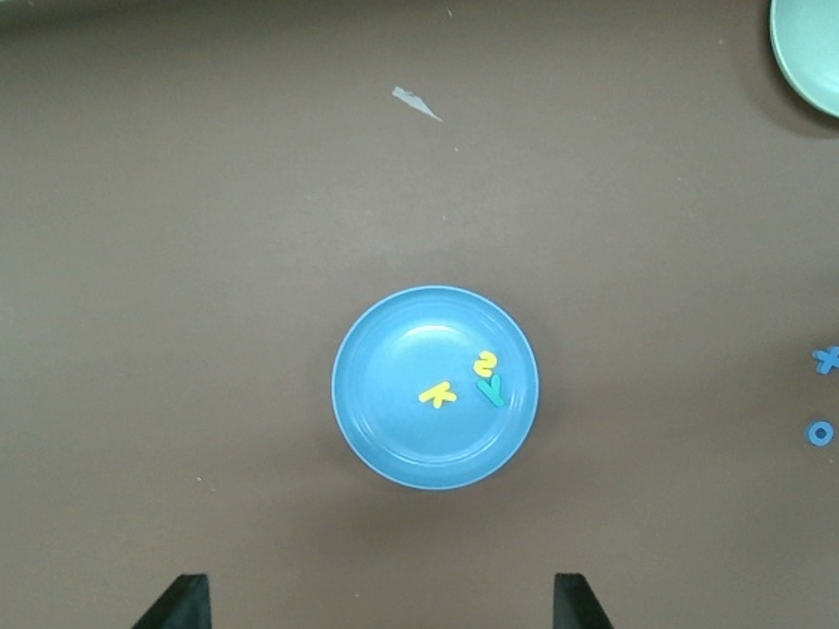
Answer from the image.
Query: How far from the camera would you say the blue plate at column 434, row 374 is? Answer in a sentence.
Result: Relative to the camera, the blue plate at column 434, row 374 sits at a depth of 22.5 in.
Query: Does the hand's line of travel pass the blue plate at column 434, row 374 at a distance of 0.6 in or less? (Y/N)
Result: N
